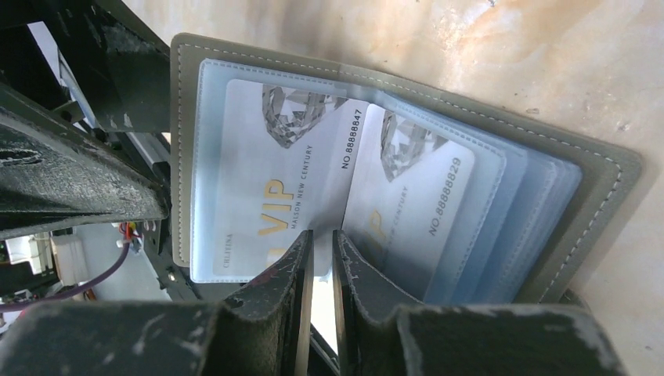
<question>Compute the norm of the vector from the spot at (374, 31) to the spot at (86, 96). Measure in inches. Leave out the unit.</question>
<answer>5.3</answer>
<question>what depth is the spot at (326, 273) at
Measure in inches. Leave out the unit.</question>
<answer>6.2</answer>
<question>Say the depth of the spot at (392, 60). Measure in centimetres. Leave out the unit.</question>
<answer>12.8</answer>
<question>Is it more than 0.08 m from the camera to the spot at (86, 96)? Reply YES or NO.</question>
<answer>YES</answer>
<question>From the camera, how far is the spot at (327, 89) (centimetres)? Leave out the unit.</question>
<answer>12.3</answer>
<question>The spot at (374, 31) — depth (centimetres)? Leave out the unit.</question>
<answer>13.1</answer>
